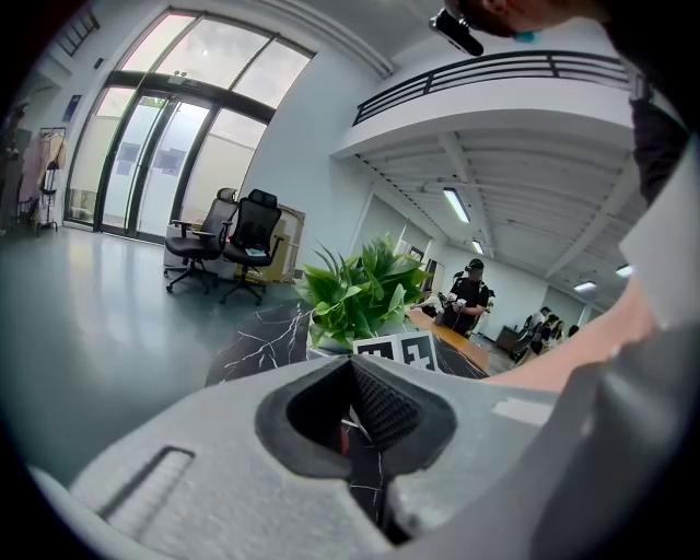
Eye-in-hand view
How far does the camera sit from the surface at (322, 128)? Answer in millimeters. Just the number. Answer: 2296
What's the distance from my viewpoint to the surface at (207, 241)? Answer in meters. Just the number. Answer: 1.404
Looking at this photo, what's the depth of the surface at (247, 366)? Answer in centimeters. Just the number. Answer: 24.0
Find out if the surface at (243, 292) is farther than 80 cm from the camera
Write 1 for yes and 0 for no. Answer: 1
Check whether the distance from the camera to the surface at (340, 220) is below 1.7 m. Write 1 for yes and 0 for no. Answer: 0
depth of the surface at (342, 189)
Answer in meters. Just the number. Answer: 3.016
